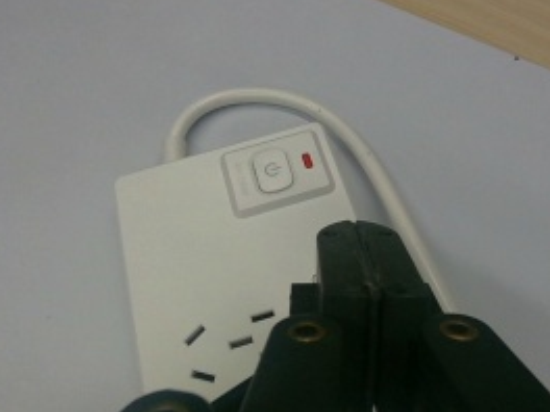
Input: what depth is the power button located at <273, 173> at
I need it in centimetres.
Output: 16.9
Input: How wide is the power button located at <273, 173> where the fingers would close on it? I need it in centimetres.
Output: 1.2
